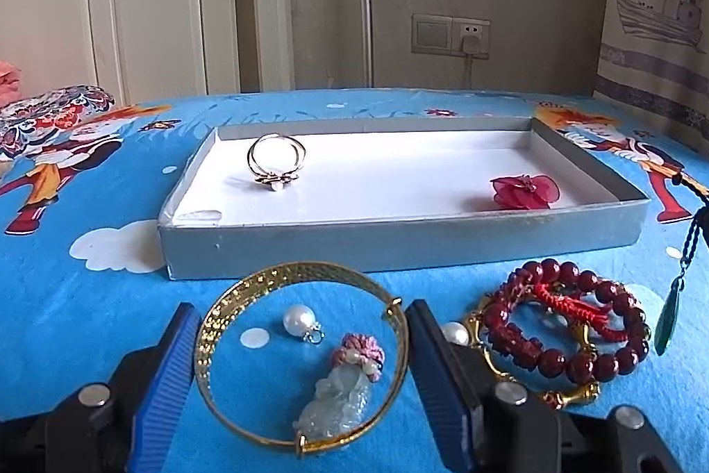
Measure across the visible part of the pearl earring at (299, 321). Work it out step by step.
True span ≈ 1.9 cm
Endpoints: (284, 313), (323, 333)
Span in the image = √((323 - 284)² + (333 - 313)²) = 44 px
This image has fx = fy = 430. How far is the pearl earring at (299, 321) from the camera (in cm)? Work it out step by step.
Depth = focal length × true span / span in the image = 430 × 1.9 / 44 = 18.6 cm
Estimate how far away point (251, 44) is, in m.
0.898
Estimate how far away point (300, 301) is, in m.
0.201
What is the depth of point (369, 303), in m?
0.197
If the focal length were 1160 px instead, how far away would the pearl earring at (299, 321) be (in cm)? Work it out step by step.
Depth = focal length × true span / span in the image = 1160 × 1.9 / 44 = 50.1 cm
